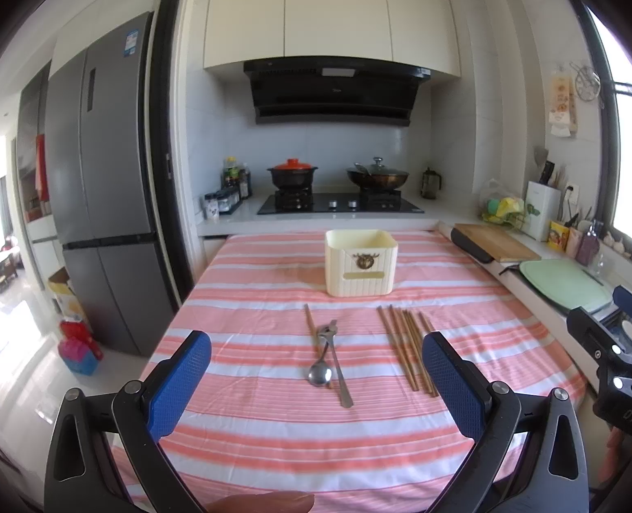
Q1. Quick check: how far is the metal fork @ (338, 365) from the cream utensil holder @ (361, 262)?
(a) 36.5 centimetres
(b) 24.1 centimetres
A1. (b)

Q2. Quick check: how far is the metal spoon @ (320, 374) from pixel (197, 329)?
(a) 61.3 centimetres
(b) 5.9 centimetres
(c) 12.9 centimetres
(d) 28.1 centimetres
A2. (d)

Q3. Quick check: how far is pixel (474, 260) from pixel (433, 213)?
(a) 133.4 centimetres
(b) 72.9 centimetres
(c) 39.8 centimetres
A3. (c)

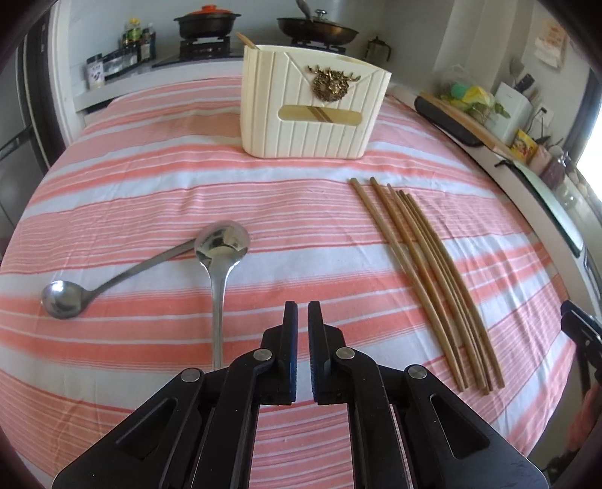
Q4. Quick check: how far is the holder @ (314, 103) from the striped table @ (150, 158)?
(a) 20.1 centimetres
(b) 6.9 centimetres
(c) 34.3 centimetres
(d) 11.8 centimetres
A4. (a)

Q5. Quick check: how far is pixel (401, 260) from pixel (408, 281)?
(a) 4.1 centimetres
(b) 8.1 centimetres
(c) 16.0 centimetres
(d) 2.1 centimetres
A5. (d)

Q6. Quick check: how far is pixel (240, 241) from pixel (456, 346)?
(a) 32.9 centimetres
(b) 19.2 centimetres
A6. (b)

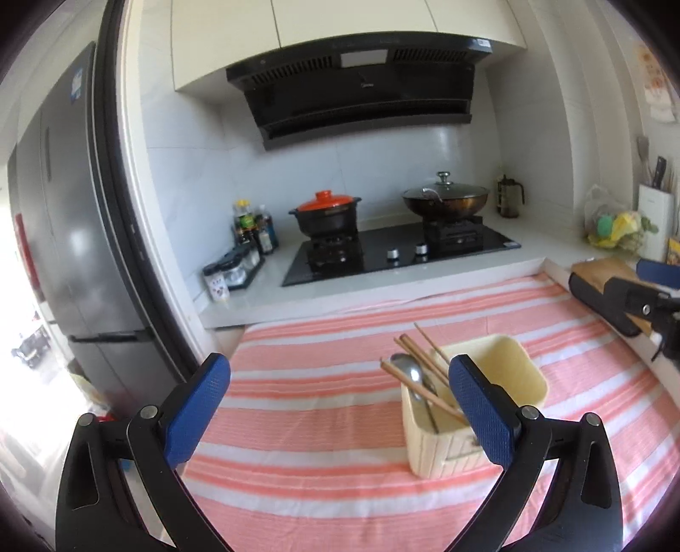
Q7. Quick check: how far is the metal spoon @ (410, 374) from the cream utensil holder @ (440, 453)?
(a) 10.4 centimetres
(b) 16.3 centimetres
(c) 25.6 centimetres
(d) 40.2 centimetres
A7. (a)

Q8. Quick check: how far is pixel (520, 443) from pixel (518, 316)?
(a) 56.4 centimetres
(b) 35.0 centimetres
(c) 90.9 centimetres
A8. (a)

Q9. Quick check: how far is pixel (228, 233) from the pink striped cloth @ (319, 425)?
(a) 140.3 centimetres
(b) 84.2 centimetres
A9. (b)

